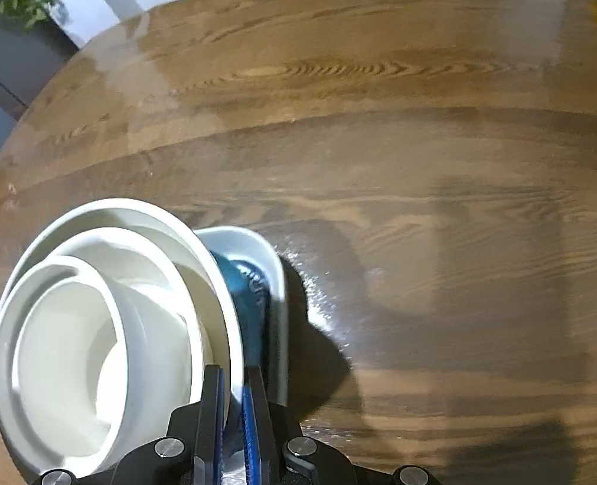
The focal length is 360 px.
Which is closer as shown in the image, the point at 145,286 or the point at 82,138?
the point at 145,286

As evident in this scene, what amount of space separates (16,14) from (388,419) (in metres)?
1.42

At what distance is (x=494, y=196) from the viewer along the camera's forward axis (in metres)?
0.22

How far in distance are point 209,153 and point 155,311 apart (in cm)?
19.2

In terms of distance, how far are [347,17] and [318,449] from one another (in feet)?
1.28

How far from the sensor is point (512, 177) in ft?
0.74

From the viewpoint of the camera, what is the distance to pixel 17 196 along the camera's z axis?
0.34 metres

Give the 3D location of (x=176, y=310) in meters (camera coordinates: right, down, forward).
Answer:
(-0.045, 0.025, 0.128)

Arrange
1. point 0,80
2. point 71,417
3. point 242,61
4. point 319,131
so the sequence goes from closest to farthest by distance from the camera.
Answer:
point 71,417 < point 319,131 < point 242,61 < point 0,80

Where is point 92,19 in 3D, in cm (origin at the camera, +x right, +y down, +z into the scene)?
(-68.6, -84.6, 98.9)

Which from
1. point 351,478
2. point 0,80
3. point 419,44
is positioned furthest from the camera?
point 0,80

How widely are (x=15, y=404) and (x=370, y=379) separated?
7.13 inches

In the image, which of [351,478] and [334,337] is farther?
[334,337]

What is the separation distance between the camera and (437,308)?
20.0cm

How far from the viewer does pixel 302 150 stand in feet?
0.87

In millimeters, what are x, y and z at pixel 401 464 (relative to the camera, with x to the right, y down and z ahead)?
(62, 116, 166)

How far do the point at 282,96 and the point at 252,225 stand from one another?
12.6 centimetres

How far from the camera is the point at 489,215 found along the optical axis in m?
0.22

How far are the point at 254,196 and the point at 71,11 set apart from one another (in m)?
1.29

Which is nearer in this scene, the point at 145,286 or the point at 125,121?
the point at 145,286

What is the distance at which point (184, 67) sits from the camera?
0.35 metres

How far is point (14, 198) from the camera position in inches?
13.31

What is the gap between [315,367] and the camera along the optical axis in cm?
19.9
